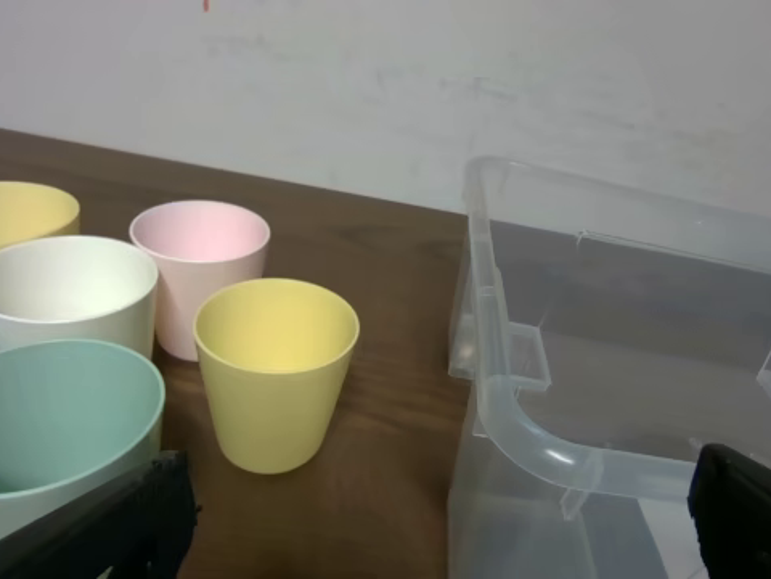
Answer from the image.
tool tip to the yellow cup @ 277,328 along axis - 18.2cm
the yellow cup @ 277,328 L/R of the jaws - left
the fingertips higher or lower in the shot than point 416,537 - higher
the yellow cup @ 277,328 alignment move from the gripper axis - 8.7cm left, then 7.6cm down
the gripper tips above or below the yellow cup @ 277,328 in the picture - below
